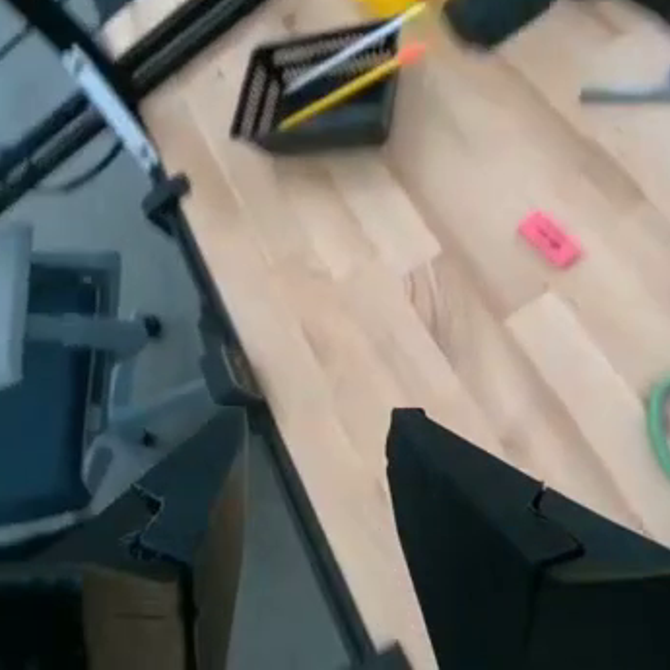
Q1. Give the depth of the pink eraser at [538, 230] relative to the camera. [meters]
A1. About 0.489 meters

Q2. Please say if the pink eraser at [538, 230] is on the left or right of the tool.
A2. Right

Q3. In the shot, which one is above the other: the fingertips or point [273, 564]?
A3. The fingertips

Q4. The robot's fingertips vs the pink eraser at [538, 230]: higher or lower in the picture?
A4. Lower

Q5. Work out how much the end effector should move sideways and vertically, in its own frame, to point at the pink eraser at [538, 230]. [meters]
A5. 0.202 meters right, 0.048 meters down

